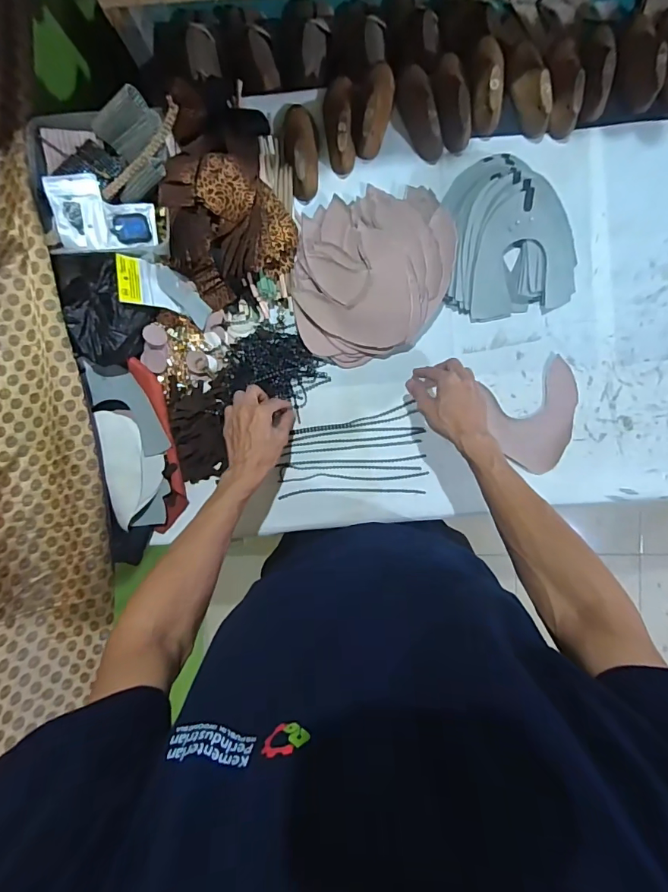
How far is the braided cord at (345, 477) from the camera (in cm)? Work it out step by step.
Edges: (279, 476), (427, 475)
Physical span ≈ 23.7 cm
Span in pixels = √((427 − 279)² + (476 − 475)²) = 148 px
Focal length ≈ 440 px
Distance from the camera = focal length × physical span / span in pixels = 440 × 23.7 / 148 = 70.5 cm
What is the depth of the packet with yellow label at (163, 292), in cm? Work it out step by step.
Edges: (116, 276), (211, 309)
Physical span ≈ 15.1 cm
Span in pixels = √((211 − 116)² + (309 − 276)²) = 101 px
Distance from the camera = focal length × physical span / span in pixels = 440 × 15.1 / 101 = 65.8 cm
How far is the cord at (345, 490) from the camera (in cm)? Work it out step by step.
Edges: (282, 494), (424, 491)
Physical span ≈ 22.7 cm
Span in pixels = √((424 − 282)² + (494 − 491)²) = 142 px
Distance from the camera = focal length × physical span / span in pixels = 440 × 22.7 / 142 = 70.3 cm
